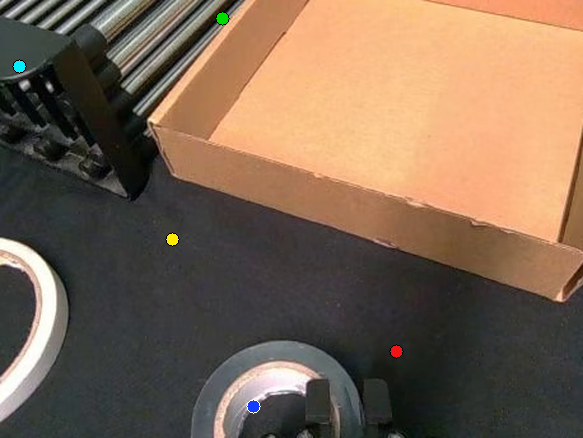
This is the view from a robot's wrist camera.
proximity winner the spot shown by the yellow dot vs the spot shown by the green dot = spot shown by the yellow dot
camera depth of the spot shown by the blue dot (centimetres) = 18.8
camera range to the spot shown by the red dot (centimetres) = 20.1
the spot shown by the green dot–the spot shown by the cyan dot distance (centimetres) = 13.4
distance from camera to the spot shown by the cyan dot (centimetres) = 19.1
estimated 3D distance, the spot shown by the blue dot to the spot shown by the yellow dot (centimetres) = 9.5
